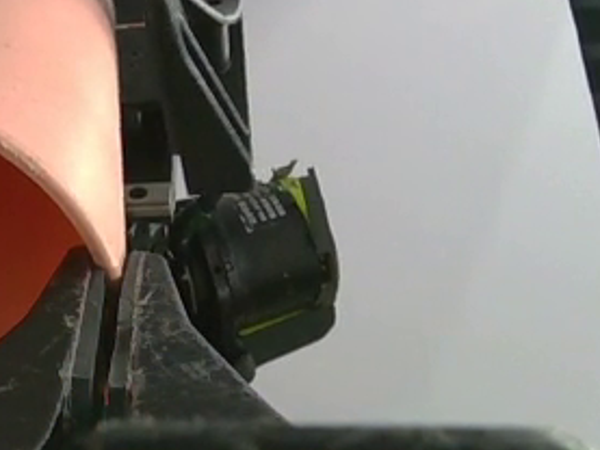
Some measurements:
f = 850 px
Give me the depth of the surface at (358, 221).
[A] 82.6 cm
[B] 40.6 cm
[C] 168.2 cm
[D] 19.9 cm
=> A
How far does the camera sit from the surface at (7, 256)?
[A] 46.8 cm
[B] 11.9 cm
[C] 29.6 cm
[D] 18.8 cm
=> D
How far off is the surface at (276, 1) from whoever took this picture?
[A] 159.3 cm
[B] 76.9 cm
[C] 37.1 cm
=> B
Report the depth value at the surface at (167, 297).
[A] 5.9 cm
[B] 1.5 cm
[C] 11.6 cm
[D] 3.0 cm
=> C
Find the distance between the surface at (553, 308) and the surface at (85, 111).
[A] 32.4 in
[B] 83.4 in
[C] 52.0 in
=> A
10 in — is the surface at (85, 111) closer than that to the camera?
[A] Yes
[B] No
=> A
